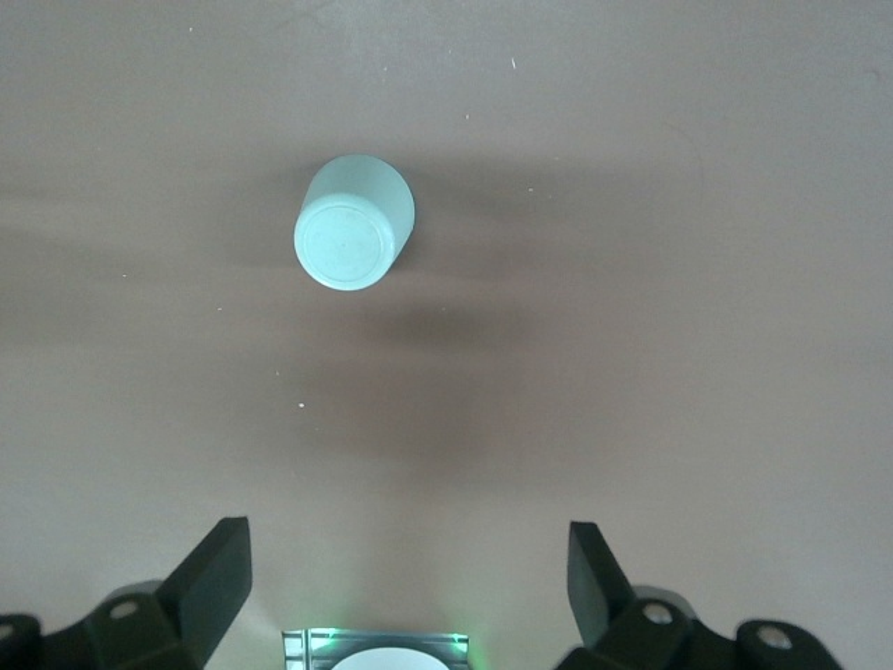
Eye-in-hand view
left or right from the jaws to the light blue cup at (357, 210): Left
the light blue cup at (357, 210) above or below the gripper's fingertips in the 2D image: Above
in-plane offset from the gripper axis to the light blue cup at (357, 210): Left: 3.8 centimeters, up: 11.3 centimeters
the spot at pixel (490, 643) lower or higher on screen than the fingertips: Lower
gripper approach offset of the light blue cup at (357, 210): 14.2 centimeters
